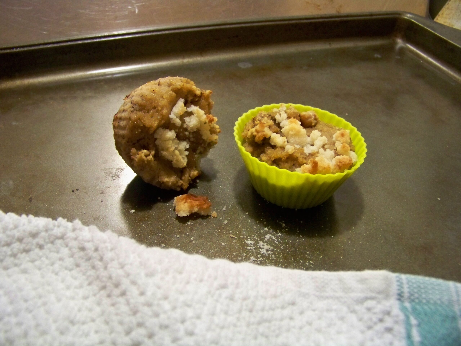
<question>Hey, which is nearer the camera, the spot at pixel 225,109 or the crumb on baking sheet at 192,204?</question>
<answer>The crumb on baking sheet at 192,204.</answer>
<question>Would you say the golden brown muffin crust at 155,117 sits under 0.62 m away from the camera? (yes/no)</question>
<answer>Yes.</answer>
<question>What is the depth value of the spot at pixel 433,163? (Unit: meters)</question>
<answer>Around 0.313 m.</answer>
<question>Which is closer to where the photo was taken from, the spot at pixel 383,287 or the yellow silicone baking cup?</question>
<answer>The spot at pixel 383,287.</answer>
